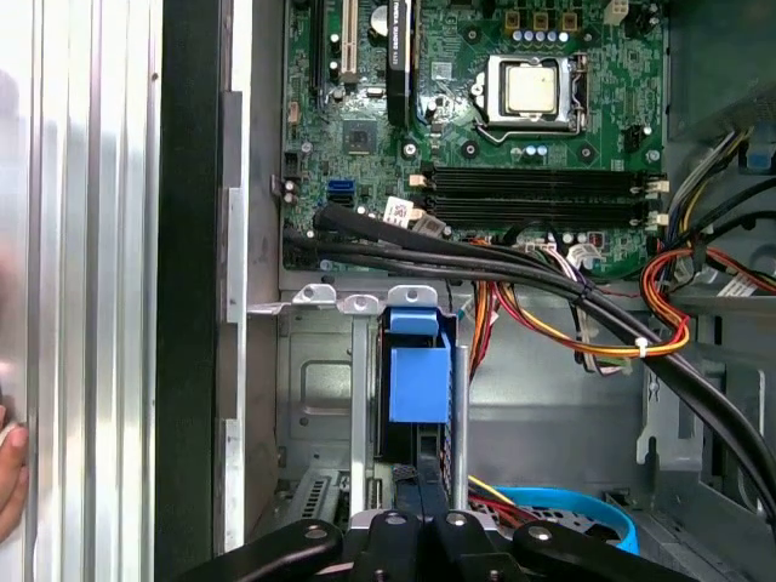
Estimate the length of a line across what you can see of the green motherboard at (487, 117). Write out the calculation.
Actual size ~ 24.2 cm
Endpoints: (286, 117), (662, 117)
Apparent size = 662 - 286 = 376 px
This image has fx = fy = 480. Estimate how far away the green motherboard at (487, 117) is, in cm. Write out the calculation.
Distance = focal length * actual size / apparent size = 480 * 24.2 / 376 = 30.9 cm
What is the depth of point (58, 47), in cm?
32.6
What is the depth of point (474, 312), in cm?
26.1
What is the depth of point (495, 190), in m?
0.302
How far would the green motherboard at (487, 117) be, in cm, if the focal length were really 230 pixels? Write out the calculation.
Distance = focal length * actual size / apparent size = 230 * 24.2 / 376 = 14.8 cm
